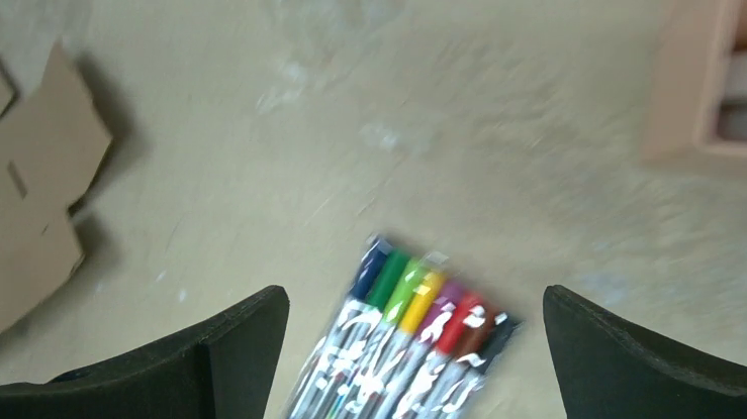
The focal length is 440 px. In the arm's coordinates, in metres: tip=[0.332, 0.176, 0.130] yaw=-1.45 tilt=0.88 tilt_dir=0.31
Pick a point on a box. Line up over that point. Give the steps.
Box: at (712, 27)
Where the gripper would land: (461, 266)
Offset right in the image ≈ 0.102 m
Offset up in the image ≈ 0.093 m
Image right, in the arm's axes = (cos(yaw), sin(yaw)) = (cos(-1.45), sin(-1.45)) = (0.121, -0.993)
Image up, in the arm's axes = (-sin(yaw), cos(yaw)) = (0.993, 0.121)
Move = offset right × image right + offset up × image up = 0.102 × (0.121, -0.993) + 0.093 × (0.993, 0.121) = (0.105, -0.090) m
New position = tip + move = (0.332, 0.176) + (0.105, -0.090) = (0.437, 0.086) m
Length of the move = √(0.105² + (-0.090)²) = 0.138 m
Lined up before the move (within 0.02 m)? 0.138 ≥ 0.02, so no
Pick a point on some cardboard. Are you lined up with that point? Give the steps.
Cardboard: at (45, 136)
Where the gripper would land: (461, 266)
Offset right in the image ≈ -0.308 m
Offset up in the image ≈ 0.093 m
Image right, in the arm's axes = (cos(yaw), sin(yaw)) = (cos(-1.45), sin(-1.45)) = (0.121, -0.993)
Image up, in the arm's axes = (-sin(yaw), cos(yaw)) = (0.993, 0.121)
Move = offset right × image right + offset up × image up = -0.308 × (0.121, -0.993) + 0.093 × (0.993, 0.121) = (0.055, 0.317) m
New position = tip + move = (0.332, 0.176) + (0.055, 0.317) = (0.387, 0.493) m
Length of the move = √(0.055² + 0.317²) = 0.322 m
Lined up (within 0.02 m)? 0.322 ≥ 0.02, so no
